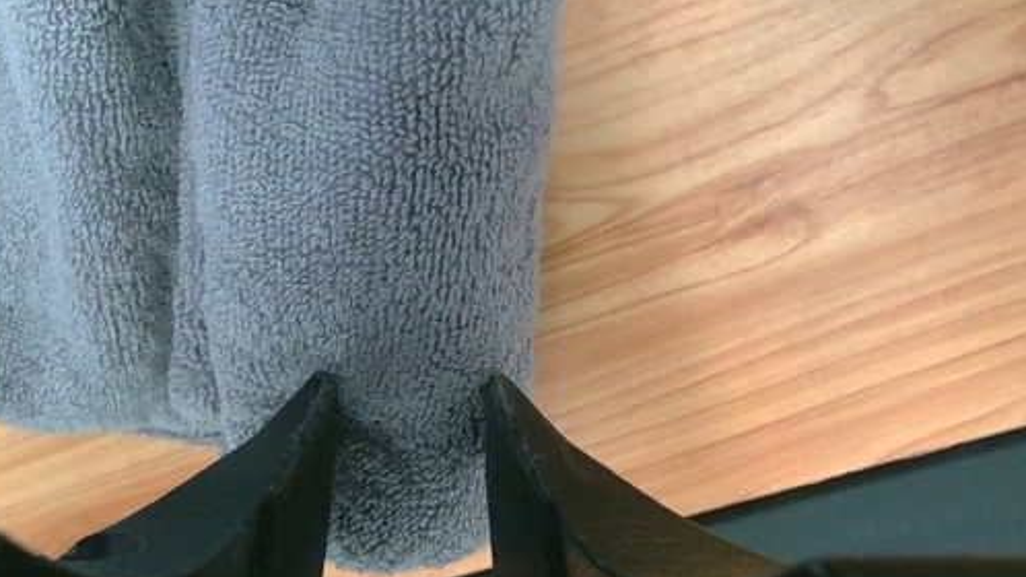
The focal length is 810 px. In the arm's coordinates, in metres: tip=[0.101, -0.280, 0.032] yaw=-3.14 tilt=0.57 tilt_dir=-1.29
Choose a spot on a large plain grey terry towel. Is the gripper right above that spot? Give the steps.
Large plain grey terry towel: pixel (120, 145)
Going straight down, the gripper lands at: (409, 404)
Offset right in the image ≈ -0.056 m
Offset up in the image ≈ 0.045 m
Image right, in the arm's axes = (cos(yaw), sin(yaw)) = (cos(-3.14), sin(-3.14)) = (-1.000, -0.002)
Image up, in the arm's axes = (-sin(yaw), cos(yaw)) = (0.002, -1.000)
Move = offset right × image right + offset up × image up = -0.056 × (-1.000, -0.002) + 0.045 × (0.002, -1.000) = (0.056, -0.045) m
New position = tip + move = (0.101, -0.280) + (0.056, -0.045) = (0.157, -0.325) m
Length of the move = √(0.056² + (-0.045)²) = 0.072 m
Lined up (within 0.02 m)? 0.072 ≥ 0.02, so no
